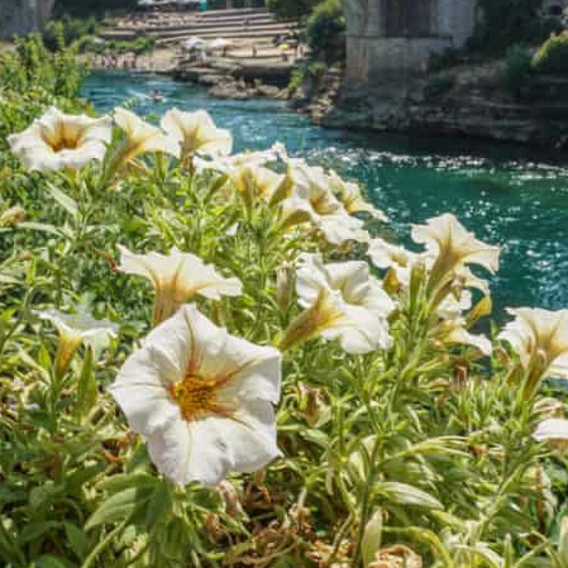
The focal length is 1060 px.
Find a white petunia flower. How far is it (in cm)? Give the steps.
Position in the image: (201, 400)
Edges: (149, 332), (254, 469)
Size in the image = √((254 − 149)² + (469 − 332)²) = 173 px
True size ≈ 7.0 cm
Distance from the camera = focal length × true size / size in the image = 1060 × 7.0 / 173 = 42.9 cm
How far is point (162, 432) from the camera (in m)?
0.426
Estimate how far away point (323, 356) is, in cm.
46.5
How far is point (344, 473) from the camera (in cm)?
45.3
